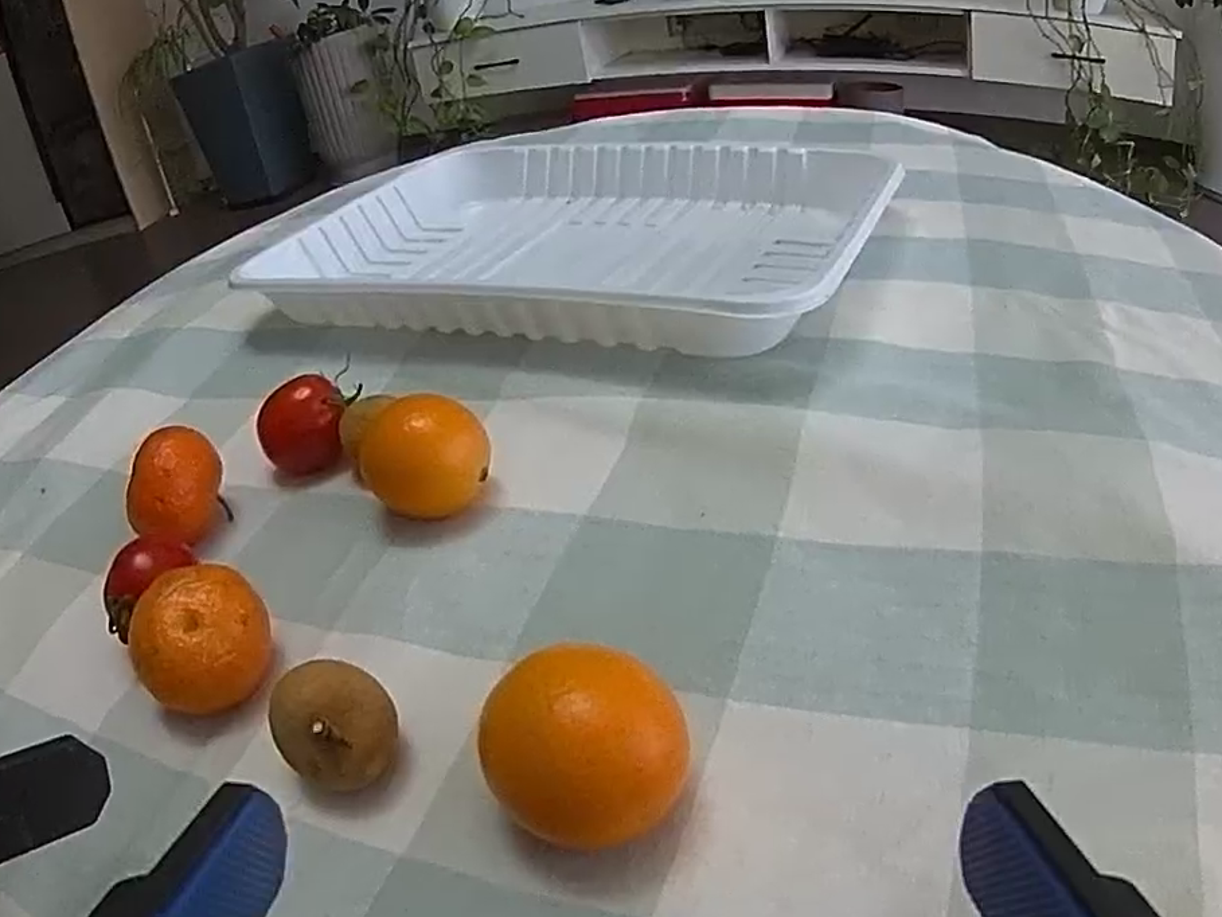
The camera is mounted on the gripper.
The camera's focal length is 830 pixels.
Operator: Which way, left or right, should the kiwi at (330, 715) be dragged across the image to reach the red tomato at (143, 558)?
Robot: Left
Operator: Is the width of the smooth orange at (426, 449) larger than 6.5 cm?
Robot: No
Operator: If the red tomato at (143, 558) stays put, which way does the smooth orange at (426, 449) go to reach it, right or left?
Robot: Left
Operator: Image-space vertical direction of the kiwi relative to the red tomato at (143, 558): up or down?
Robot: Down
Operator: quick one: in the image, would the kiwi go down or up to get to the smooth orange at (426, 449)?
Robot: Up
